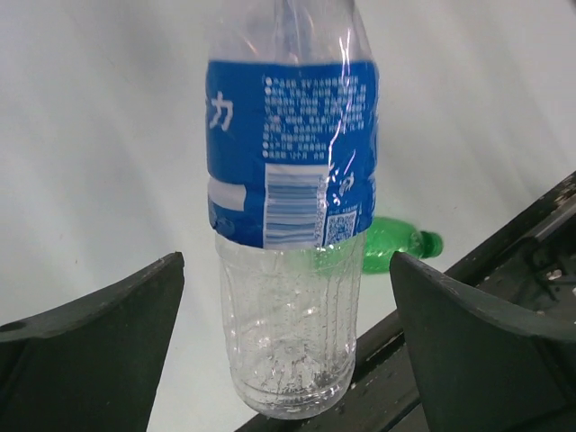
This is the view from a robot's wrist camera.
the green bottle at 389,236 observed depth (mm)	348
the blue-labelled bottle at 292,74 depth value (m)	0.106
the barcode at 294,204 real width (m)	0.021
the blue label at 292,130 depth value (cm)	11.0
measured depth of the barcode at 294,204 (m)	0.118
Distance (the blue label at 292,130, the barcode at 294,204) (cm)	2.4
